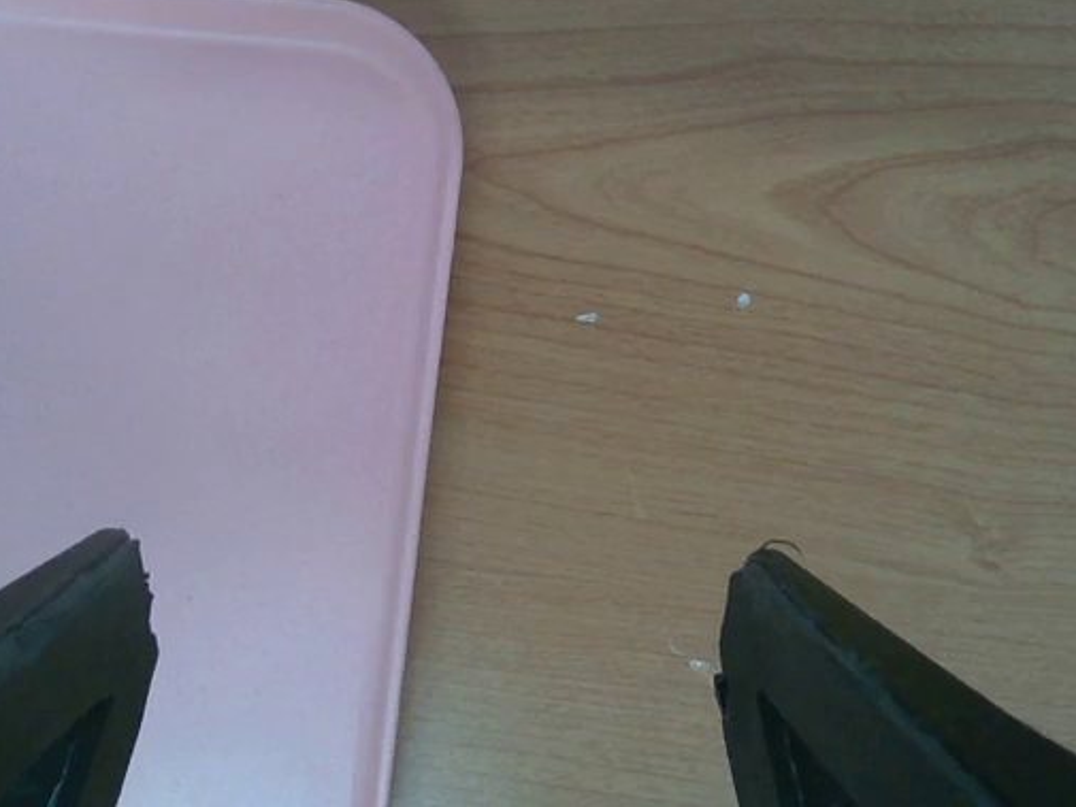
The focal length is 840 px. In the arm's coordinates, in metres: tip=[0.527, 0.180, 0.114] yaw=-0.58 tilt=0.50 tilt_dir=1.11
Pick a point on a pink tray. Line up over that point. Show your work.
Pink tray: at (103, 241)
Going straight down, the gripper lands at: (471, 460)
Error right in the image ≈ -0.088 m
Error up in the image ≈ 0.050 m
Image right, in the arm's axes = (cos(yaw), sin(yaw)) = (cos(-0.58), sin(-0.58)) = (0.836, -0.548)
Image up, in the arm's axes = (-sin(yaw), cos(yaw)) = (0.548, 0.836)
Move = error right * image right + error up * image up = -0.088 * (0.836, -0.548) + 0.050 * (0.548, 0.836) = (-0.046, 0.090) m
Goal = tip + move = (0.527, 0.180) + (-0.046, 0.090) = (0.481, 0.270) m
Length of the move = sqrt((-0.046)^2 + 0.090^2) = 0.101 m
Lined up before moving (within 0.02 m)? 0.101 >= 0.02, so no
